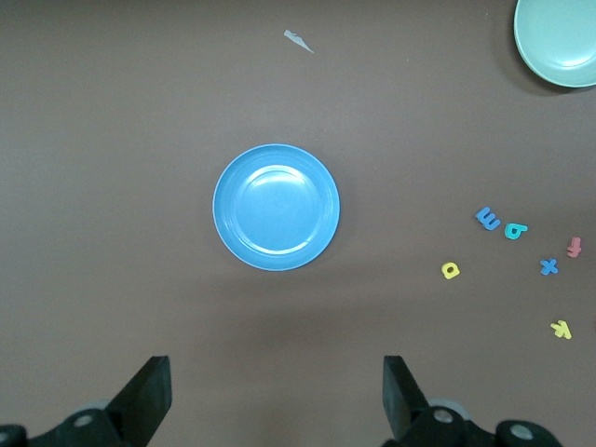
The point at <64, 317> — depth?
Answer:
60.8 centimetres
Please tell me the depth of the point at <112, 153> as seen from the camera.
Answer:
58.1 centimetres
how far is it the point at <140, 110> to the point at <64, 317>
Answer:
37.1 centimetres
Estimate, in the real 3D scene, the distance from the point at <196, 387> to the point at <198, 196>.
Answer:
32.8 centimetres
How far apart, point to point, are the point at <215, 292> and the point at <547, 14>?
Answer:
67.9 centimetres
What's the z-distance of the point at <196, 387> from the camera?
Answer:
61.8 centimetres
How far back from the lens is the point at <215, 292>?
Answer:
60.2 centimetres
